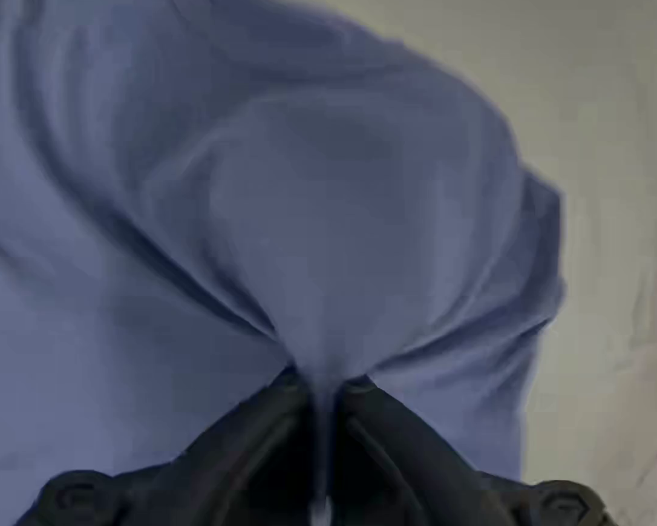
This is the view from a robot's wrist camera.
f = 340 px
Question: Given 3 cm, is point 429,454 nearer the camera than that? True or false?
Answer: false

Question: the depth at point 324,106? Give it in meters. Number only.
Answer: 0.118

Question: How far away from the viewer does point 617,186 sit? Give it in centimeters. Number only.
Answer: 17.1

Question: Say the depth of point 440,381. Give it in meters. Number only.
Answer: 0.139

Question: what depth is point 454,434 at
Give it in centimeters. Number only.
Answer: 14.6

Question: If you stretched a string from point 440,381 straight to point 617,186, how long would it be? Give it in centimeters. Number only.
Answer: 17.7

